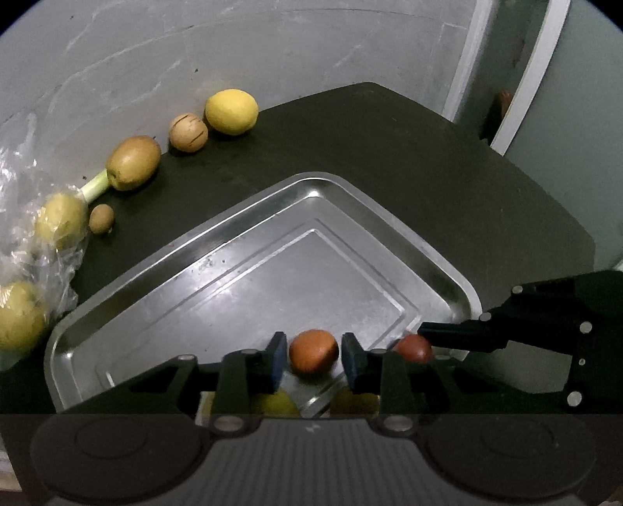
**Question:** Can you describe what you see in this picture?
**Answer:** My black gripper is over a shiny metal tray on a dark surface, with a small orange-brown round item between its fingers and several fruit-like items and a clear plastic bag along the wall.

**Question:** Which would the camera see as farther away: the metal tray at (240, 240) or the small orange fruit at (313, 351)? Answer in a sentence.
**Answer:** Ranking the metal tray at (240, 240) and the small orange fruit at (313, 351) by depth, the farther comes out as the metal tray.

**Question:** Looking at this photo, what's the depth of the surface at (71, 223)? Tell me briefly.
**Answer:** The scene depth at the surface at (71, 223) is 7.5 inches.

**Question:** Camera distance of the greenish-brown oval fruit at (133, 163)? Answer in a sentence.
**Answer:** The greenish-brown oval fruit at (133, 163) is at a depth of 9.0 inches.

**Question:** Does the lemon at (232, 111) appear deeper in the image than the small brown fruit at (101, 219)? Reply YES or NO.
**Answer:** YES.

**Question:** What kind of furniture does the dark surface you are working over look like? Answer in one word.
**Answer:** Table

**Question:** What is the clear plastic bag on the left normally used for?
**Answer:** Holding or carrying items

